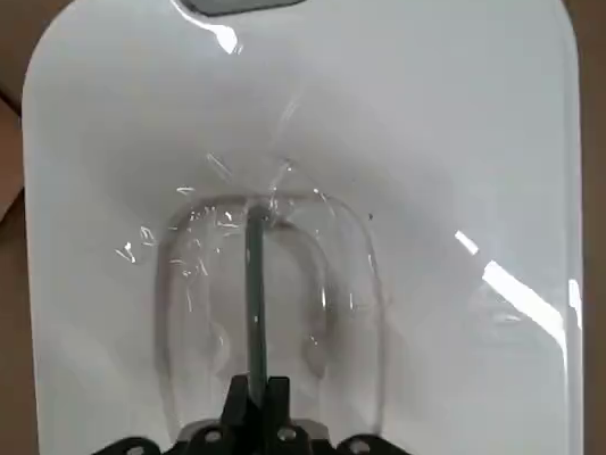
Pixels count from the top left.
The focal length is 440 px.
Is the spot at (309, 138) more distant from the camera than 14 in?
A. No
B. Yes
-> A. No
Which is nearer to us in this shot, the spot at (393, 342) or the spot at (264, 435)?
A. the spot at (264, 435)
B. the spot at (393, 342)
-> A. the spot at (264, 435)
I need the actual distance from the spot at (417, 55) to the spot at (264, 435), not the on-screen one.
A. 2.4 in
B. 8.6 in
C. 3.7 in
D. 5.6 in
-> D. 5.6 in
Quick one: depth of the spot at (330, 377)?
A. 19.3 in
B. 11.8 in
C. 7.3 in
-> C. 7.3 in
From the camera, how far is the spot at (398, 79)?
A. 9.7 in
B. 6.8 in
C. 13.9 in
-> B. 6.8 in
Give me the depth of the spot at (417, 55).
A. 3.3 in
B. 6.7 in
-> B. 6.7 in
